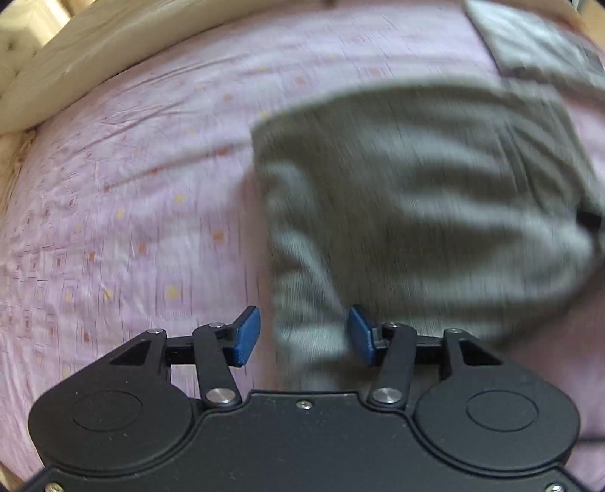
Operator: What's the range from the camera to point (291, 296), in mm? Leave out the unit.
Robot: 148
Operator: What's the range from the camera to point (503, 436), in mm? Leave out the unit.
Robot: 39
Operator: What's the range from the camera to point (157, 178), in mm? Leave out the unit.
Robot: 267
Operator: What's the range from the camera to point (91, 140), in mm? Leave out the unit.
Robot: 349
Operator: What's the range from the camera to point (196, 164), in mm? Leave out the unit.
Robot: 261
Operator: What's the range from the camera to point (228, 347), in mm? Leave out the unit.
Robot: 98
